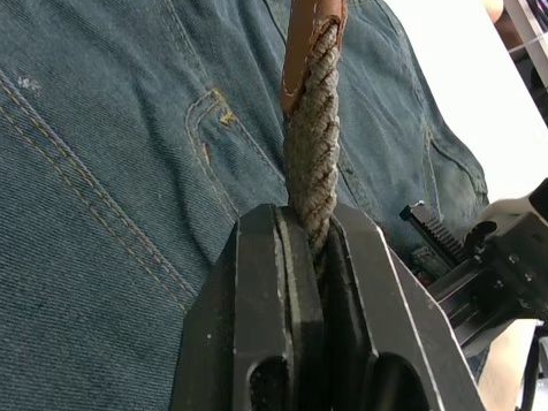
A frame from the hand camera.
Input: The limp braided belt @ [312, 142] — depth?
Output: 8.2 cm.
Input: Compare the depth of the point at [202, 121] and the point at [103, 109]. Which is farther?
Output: The point at [202, 121].
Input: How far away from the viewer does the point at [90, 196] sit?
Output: 17.0 cm.
